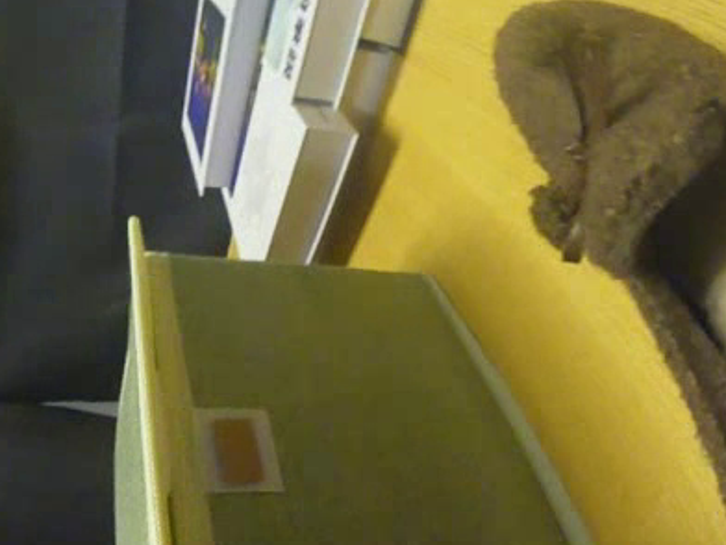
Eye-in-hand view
Input: From this vantage point, how far off is the grey-green storage box @ column 397, row 516?
Output: 19.7 cm
Input: How far away does point column 260, row 197 sit from the point where this was shot?
Output: 45.6 cm
Input: How far into the scene is point column 178, row 221, counting from the camera?
Output: 85.8 cm
